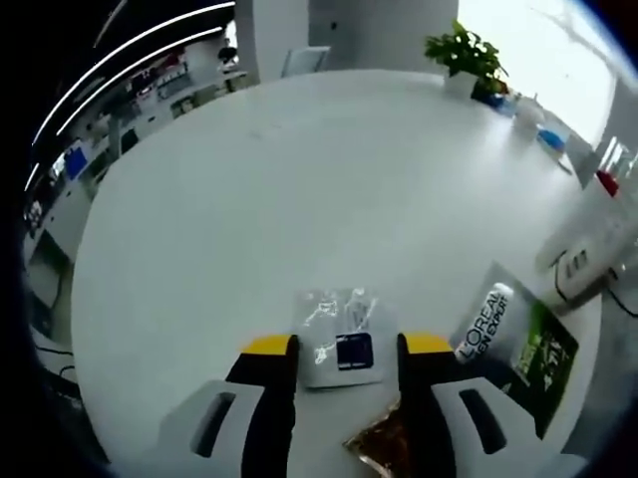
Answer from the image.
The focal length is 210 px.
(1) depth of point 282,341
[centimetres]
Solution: Depth: 9.4 centimetres.
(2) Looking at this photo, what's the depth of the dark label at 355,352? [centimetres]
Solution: Roughly 11.9 centimetres.
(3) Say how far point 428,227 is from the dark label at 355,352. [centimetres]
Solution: Roughly 12.3 centimetres.
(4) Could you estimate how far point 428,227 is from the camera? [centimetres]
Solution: Its depth is about 17.8 centimetres.
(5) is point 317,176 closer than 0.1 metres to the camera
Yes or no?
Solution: No
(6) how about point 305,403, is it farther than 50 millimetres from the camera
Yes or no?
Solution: Yes
